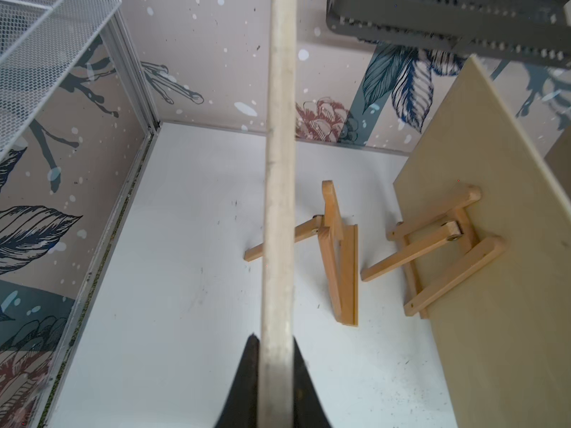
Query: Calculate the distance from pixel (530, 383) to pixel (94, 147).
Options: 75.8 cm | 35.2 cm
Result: 75.8 cm
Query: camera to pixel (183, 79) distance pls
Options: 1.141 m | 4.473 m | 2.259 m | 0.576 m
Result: 0.576 m
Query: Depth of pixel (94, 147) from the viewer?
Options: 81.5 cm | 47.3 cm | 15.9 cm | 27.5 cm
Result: 47.3 cm
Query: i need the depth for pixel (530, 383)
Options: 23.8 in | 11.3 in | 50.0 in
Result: 11.3 in
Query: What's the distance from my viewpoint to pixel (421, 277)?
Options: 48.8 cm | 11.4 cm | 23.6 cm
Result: 48.8 cm
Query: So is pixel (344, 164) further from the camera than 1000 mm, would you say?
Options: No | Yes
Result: No
